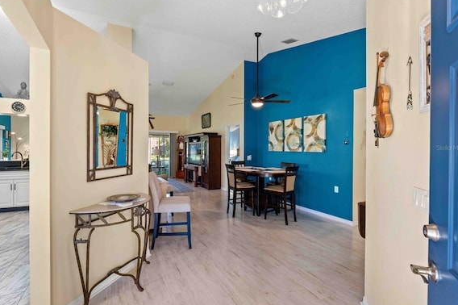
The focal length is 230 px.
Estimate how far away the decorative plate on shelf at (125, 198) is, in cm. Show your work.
Opposite edges: (106, 199), (139, 197)
True size ~ 30.9 cm
Size in the image = sqrt((139 - 106)**2 + (199 - 197)**2) = 33 px
Distance = focal length * true size / size in the image = 230 * 30.9 / 33 = 215.4 cm
